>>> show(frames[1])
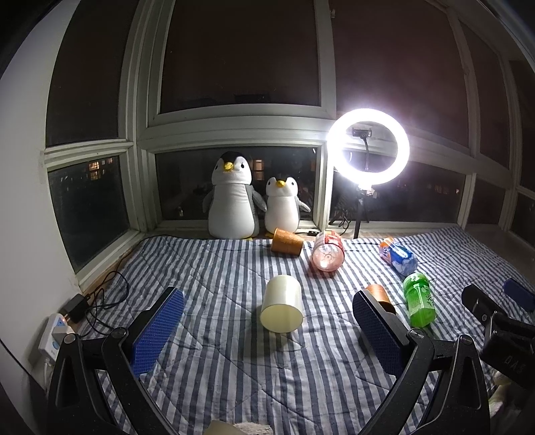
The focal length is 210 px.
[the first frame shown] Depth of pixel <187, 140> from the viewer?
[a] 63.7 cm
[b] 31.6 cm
[a] 63.7 cm
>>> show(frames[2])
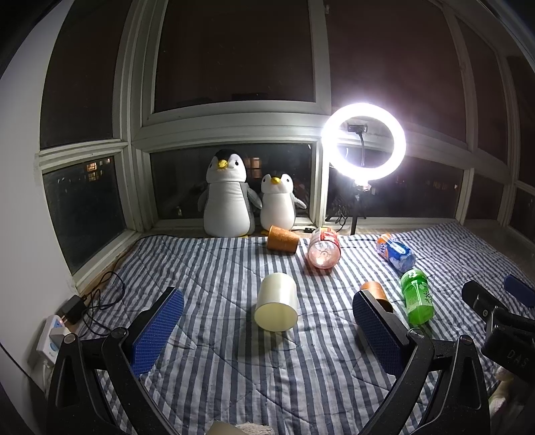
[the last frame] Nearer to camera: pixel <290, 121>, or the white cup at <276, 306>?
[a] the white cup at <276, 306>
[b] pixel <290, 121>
[a] the white cup at <276, 306>
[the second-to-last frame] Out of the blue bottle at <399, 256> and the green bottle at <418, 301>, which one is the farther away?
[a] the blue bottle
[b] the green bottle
[a] the blue bottle
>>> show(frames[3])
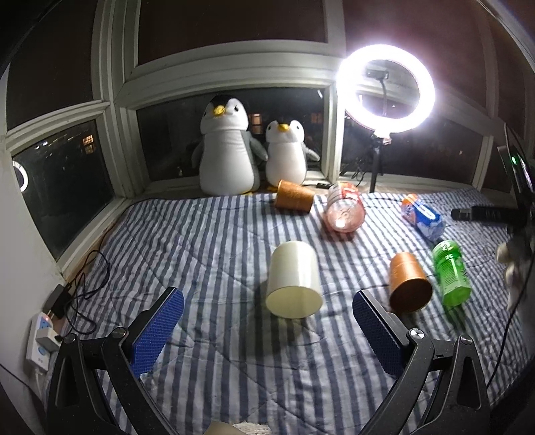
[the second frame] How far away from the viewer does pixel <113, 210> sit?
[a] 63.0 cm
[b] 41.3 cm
[a] 63.0 cm
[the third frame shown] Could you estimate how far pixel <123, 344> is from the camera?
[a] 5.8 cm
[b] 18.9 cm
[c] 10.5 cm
[a] 5.8 cm
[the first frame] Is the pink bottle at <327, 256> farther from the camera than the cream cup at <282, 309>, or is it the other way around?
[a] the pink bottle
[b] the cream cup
[a] the pink bottle
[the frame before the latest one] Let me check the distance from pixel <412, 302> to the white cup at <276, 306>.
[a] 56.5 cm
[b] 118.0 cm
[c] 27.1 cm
[c] 27.1 cm
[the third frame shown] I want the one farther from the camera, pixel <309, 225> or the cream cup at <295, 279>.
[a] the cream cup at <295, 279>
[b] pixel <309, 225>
[b] pixel <309, 225>
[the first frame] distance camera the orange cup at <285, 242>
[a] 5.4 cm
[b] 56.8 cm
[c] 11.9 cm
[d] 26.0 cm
[b] 56.8 cm
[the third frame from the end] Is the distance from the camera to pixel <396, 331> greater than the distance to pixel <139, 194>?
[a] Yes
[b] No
[b] No
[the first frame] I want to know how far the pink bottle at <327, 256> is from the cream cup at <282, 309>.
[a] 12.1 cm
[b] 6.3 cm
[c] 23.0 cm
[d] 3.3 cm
[c] 23.0 cm
